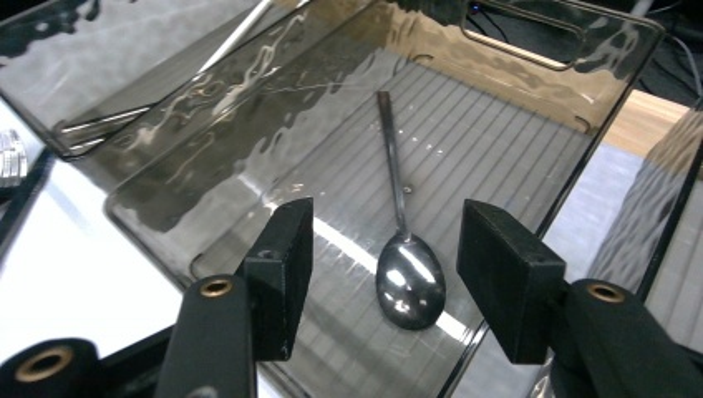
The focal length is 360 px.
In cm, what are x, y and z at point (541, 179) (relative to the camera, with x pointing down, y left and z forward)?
(-1.3, -12.3, 23.3)

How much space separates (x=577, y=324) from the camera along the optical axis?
0.200 feet

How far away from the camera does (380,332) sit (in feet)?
0.621

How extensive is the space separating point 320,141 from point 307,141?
0.015 m

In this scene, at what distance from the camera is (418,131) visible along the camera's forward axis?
0.865 feet

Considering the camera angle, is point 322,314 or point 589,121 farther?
point 589,121

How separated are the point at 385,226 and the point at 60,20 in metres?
0.274

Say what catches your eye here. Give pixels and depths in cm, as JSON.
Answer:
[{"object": "shiny metal spoon", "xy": [403, 241], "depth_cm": 20.1}]

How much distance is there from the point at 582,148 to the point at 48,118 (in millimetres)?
397

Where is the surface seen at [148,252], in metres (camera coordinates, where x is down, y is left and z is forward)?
(0.021, 0.079, 0.139)

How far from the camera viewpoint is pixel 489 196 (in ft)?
0.756

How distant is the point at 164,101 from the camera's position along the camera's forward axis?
18.5cm

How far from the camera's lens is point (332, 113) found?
0.259 meters

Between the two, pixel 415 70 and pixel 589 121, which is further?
pixel 415 70

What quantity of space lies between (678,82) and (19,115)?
1640mm

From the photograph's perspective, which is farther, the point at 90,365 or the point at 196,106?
the point at 196,106

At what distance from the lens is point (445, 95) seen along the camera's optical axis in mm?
283

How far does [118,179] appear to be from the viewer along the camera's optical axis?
0.623 feet
